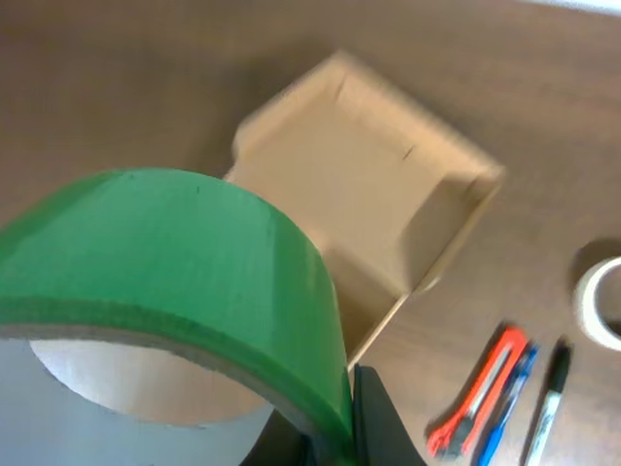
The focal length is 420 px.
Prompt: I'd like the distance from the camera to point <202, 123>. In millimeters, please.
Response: approx. 509 millimeters

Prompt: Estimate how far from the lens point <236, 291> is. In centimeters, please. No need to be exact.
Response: approx. 7 centimeters

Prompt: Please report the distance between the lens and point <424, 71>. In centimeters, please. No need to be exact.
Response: approx. 47 centimeters

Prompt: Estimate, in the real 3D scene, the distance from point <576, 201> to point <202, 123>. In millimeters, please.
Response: approx. 428 millimeters

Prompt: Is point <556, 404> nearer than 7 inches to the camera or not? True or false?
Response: false

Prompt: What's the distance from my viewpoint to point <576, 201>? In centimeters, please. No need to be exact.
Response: approx. 42 centimeters

